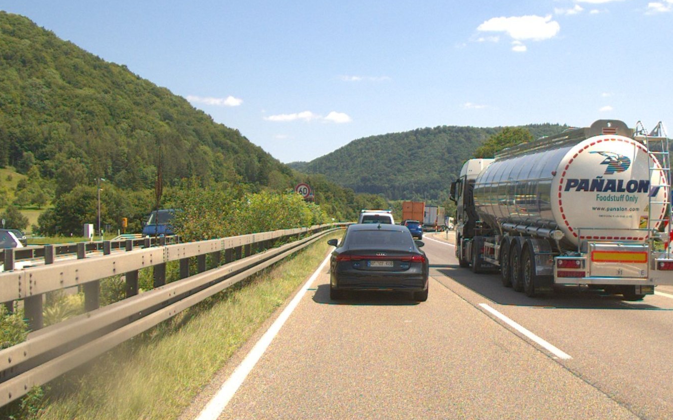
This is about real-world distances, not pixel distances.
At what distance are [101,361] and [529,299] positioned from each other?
34.5 ft

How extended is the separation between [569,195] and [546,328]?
4.20 metres

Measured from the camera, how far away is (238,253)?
55.1 feet

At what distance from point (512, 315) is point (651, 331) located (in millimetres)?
2503

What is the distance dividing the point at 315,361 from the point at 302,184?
102 ft

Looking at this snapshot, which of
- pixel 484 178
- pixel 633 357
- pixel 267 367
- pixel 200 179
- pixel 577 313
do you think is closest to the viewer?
pixel 267 367

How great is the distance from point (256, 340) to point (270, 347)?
462 millimetres

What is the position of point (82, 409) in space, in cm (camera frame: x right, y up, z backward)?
(-170, -127, -551)

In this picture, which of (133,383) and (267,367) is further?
(267,367)

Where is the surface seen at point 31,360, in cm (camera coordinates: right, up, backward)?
(-187, -88, -510)

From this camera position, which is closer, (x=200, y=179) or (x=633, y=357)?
(x=633, y=357)

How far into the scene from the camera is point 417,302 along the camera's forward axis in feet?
48.8

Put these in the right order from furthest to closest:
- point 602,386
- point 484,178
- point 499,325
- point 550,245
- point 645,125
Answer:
point 484,178 → point 550,245 → point 645,125 → point 499,325 → point 602,386

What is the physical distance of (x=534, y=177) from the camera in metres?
17.1

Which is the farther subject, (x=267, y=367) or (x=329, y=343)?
(x=329, y=343)

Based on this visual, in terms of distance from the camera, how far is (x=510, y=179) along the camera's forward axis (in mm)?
19586

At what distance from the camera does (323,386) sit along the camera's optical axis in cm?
739

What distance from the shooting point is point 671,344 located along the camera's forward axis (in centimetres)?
993

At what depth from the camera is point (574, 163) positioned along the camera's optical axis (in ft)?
48.3

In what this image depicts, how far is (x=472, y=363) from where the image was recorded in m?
8.61

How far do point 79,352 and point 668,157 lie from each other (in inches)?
474

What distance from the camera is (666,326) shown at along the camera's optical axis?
11583 mm

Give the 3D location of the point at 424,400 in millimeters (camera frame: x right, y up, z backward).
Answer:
(751, -1539, -6843)
